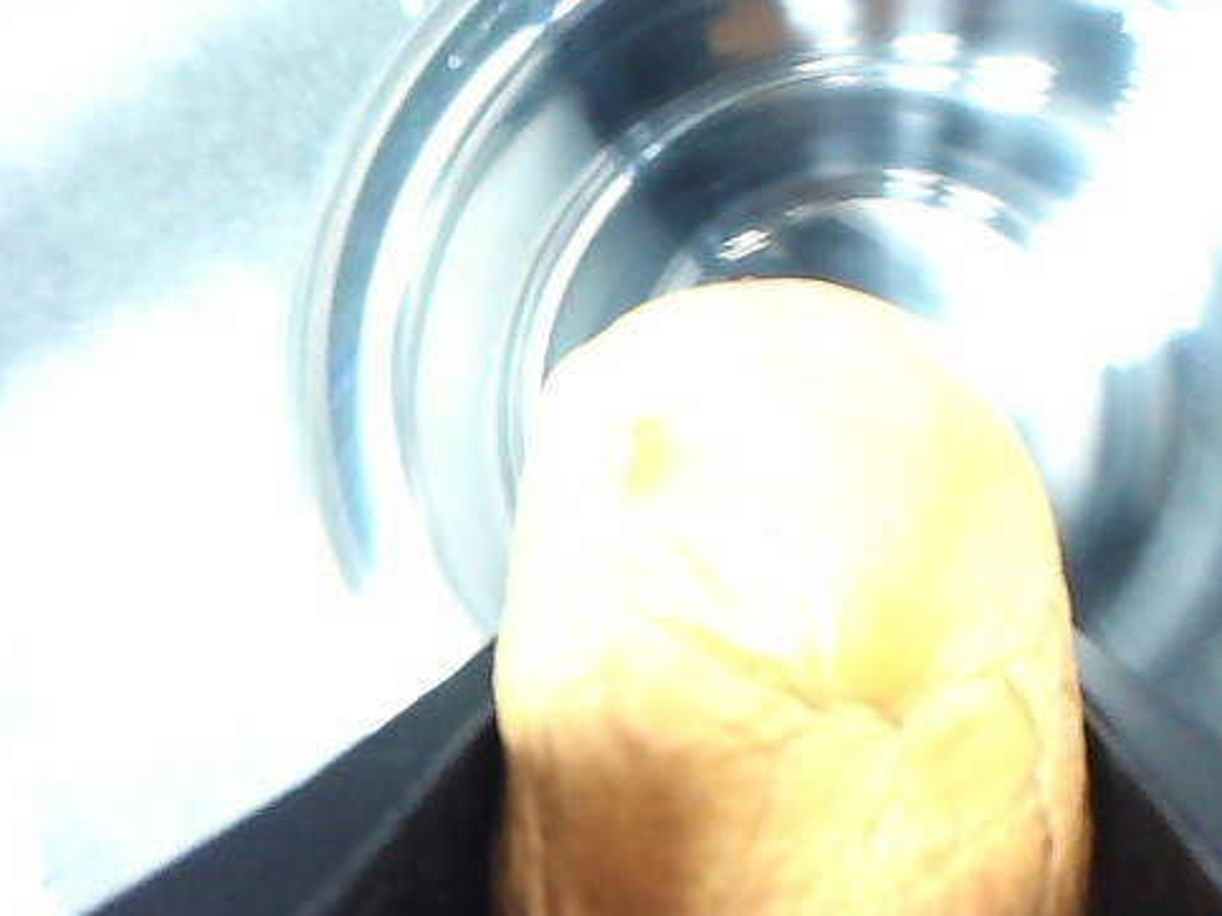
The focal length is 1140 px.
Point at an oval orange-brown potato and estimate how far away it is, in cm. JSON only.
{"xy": [793, 704], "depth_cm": 8.0}
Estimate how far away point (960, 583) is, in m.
0.09
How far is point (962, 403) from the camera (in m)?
0.10
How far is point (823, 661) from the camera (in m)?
0.08
